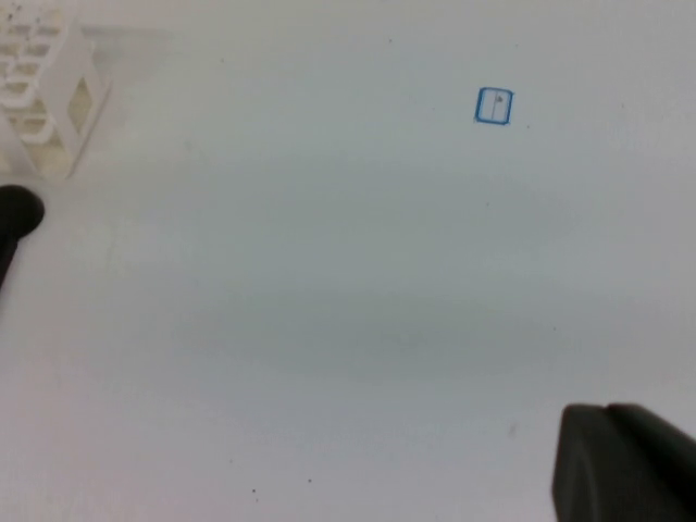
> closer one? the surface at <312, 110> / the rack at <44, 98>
rack at <44, 98>
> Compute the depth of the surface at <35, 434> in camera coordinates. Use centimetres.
36
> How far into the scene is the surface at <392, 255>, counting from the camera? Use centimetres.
44
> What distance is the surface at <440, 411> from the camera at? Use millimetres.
376
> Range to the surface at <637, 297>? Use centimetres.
43
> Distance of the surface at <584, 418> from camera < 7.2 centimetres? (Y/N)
N.
